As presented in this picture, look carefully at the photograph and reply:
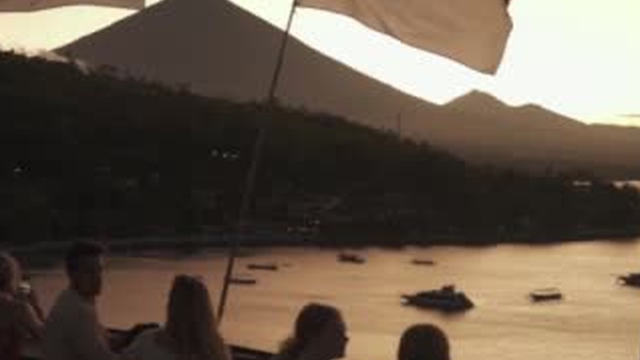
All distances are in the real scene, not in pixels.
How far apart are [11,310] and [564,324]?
62225 mm

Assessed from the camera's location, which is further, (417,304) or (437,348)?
(417,304)

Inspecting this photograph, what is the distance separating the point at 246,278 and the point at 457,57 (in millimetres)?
72217

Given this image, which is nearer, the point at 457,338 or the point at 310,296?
the point at 457,338

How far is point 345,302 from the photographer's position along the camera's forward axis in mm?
69244

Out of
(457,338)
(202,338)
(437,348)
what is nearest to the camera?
(437,348)

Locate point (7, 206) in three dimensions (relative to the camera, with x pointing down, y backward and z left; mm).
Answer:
(1463, -76192, 17518)

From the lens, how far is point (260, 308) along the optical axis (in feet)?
221

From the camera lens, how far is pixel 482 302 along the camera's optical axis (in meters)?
72.2

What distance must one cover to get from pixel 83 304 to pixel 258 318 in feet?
198

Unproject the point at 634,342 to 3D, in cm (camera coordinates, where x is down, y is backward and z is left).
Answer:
(731, -6175, -1414)

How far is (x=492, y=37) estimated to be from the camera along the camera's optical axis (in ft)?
23.8

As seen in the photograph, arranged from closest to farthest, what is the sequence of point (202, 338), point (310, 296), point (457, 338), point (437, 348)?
1. point (437, 348)
2. point (202, 338)
3. point (457, 338)
4. point (310, 296)

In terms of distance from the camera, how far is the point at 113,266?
79.0 m

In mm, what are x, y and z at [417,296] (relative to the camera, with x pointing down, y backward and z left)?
(5928, -69714, -4963)

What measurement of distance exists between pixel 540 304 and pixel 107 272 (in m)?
23.9

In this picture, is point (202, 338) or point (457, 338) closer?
point (202, 338)

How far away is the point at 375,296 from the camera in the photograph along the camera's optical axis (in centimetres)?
7296

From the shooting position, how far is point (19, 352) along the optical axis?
444cm

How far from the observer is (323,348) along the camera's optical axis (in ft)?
11.1

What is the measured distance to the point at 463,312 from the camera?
6764cm

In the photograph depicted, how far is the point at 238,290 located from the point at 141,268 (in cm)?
654

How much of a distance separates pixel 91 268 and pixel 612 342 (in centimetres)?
5849
